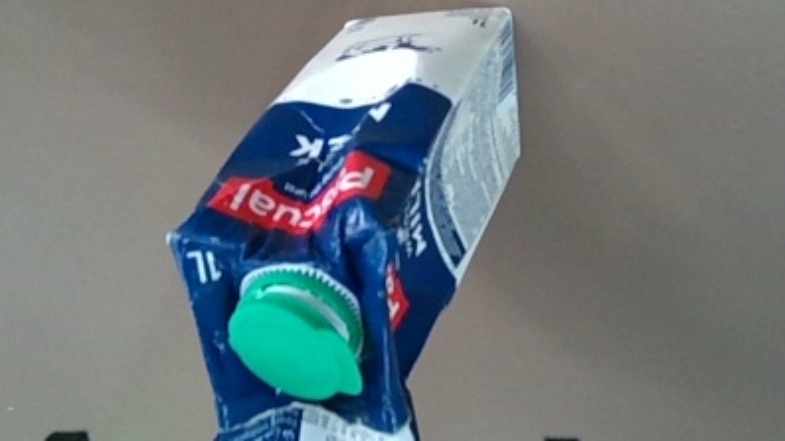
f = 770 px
Edge to edge, how wide is the green cap?
0.032m.

what depth is the green cap at
0.170m.

